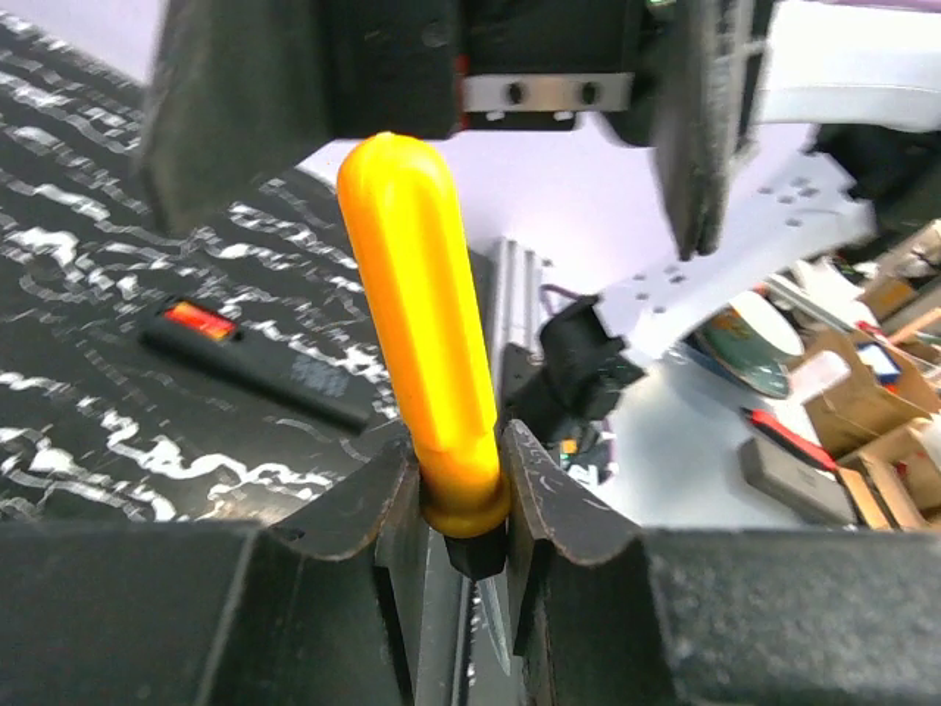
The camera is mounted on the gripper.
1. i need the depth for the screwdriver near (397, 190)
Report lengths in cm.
7.8cm.
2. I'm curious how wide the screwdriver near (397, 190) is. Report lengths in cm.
1.6cm.
